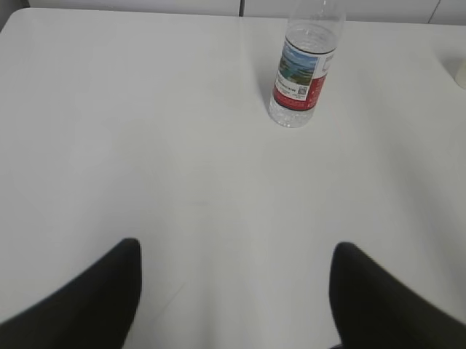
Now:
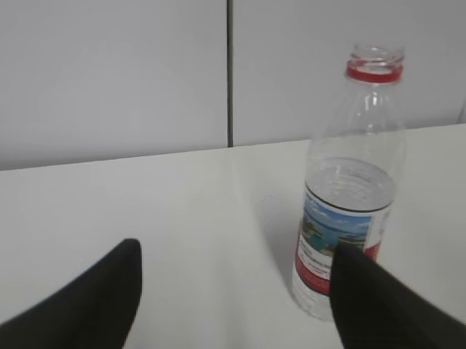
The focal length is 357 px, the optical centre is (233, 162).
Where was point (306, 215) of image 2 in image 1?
[283, 56]
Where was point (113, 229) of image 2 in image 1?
[154, 62]
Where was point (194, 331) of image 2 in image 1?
[207, 122]
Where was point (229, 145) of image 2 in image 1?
[240, 14]
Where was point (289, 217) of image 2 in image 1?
[276, 71]
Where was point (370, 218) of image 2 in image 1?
[317, 58]
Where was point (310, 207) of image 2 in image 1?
[285, 50]
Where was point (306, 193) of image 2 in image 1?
[285, 41]
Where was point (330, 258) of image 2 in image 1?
[292, 83]
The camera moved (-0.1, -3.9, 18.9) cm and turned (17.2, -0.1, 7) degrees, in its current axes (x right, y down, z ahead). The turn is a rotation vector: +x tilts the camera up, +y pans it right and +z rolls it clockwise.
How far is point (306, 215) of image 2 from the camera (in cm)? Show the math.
Match in image 1: (283, 56)
Lens distortion: small
Without the rotation = (283, 56) rotated by (-17.2, 0.1, -7) degrees = (275, 161)
Shift in y = 161 - 215 = -54 px
Pixels from centre = 161 - 162 = -1 px
Depth = (focal length × move down - pixels from centre × move ahead) / shift = (357 × (-3.9) - (-1) × 18.9) / (-54) = (-1392.3 - (-18.9)) / (-54) = -1373.4 / (-54) = 25.4 cm
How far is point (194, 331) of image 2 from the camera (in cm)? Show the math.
Match in image 1: (207, 122)
Lens distortion: small
Without the rotation = (207, 122) rotated by (-17.2, 0.1, -7) degrees = (209, 233)
Shift in y = 233 - 331 = -98 px
Pixels from centre = 233 - 162 = 71 px
Depth = (focal length × move down - pixels from centre × move ahead) / shift = (357 × (-3.9) - 71 × 18.9) / (-98) = (-1392.3 - 1341.9) / (-98) = -2734.2 / (-98) = 27.9 cm
